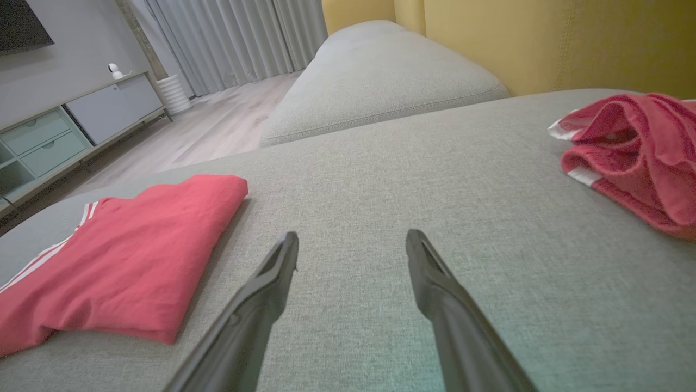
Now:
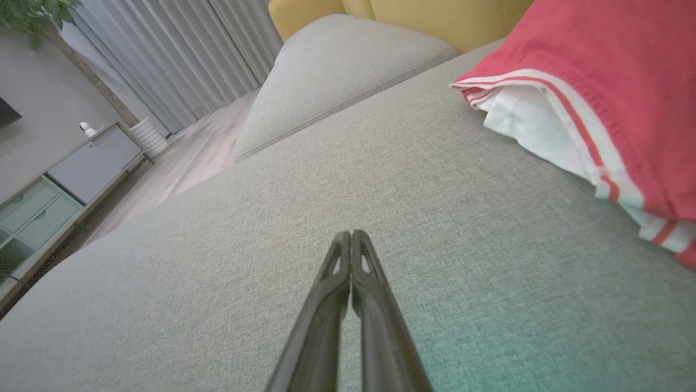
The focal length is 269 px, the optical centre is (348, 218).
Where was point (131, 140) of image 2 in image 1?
[155, 93]
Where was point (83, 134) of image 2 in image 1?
[110, 76]
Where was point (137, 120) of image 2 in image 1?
[166, 74]
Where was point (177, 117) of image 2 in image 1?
[205, 81]
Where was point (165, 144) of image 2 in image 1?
[187, 104]
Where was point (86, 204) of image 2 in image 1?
[96, 145]
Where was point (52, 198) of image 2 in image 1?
[64, 131]
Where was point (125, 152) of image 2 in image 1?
[147, 103]
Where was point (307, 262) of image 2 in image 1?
[340, 277]
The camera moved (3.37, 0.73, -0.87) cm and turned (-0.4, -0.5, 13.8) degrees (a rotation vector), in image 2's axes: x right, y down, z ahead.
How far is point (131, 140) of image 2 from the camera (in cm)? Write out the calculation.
In image 1: (155, 93)
Lens distortion: small
Without the rotation = (155, 93) rotated by (0.4, 0.5, -13.8) degrees = (134, 141)
Disparity in x = 134 − 131 = 3 px, too small to triangulate
Depth by eye ≈ 250.9 cm
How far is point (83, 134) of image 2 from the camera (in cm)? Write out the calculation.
In image 1: (110, 76)
Lens distortion: too large to triangulate
Depth by eye ≈ 231.4 cm
